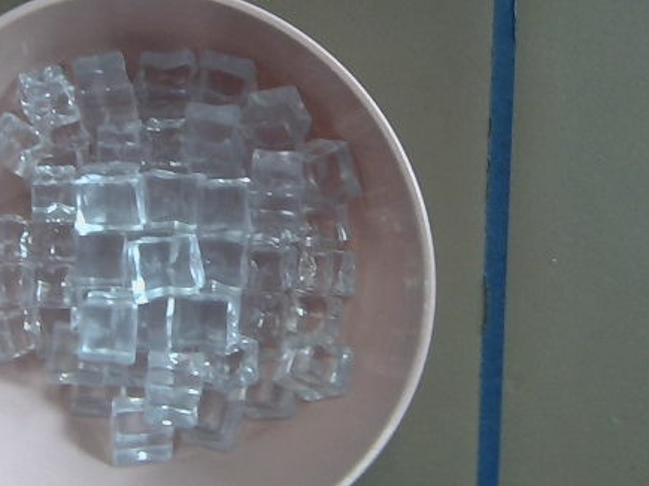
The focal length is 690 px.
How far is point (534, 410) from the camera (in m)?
0.321
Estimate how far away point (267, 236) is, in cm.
27.8
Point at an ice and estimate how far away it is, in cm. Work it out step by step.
Position in the image: (3, 233)
Opposite edges: (1, 259), (5, 215)
Span in pixels = √((5 − 1)² + (259 − 215)²) = 44 px
Actual span ≈ 1.9 cm
Distance from the camera = focal length × actual span ÷ span in pixels = 690 × 1.9 ÷ 44 = 29.8 cm
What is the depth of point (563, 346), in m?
0.318
